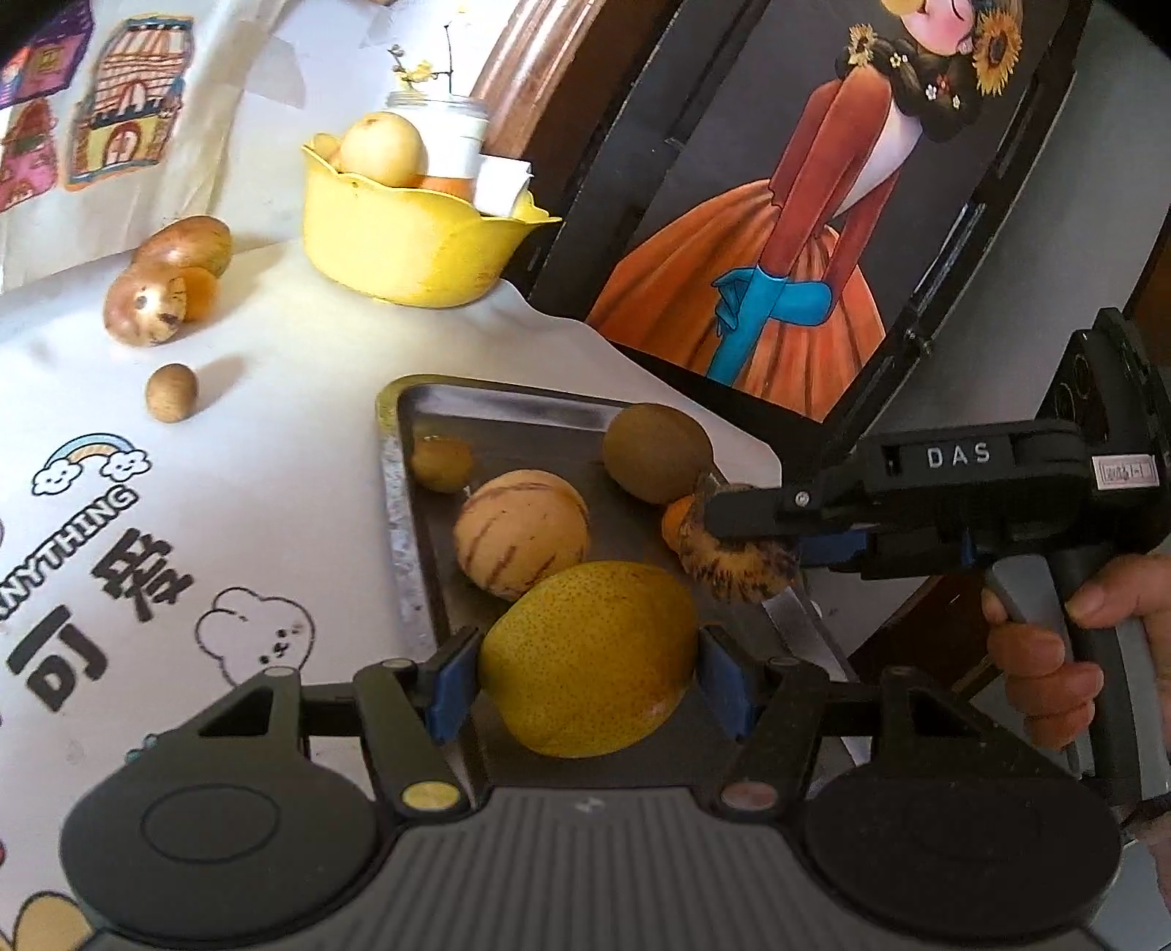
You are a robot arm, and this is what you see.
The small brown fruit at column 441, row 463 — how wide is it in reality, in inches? I'd put it at 1.1 inches.
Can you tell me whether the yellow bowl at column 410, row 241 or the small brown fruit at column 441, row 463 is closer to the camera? The small brown fruit is nearer.
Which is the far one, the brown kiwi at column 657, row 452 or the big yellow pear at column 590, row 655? I'd go with the brown kiwi.
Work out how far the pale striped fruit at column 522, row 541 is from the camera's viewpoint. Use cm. Maybe 18.9 centimetres.
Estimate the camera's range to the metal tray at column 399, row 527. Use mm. 203 millimetres from the camera.
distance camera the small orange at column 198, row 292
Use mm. 239 millimetres.
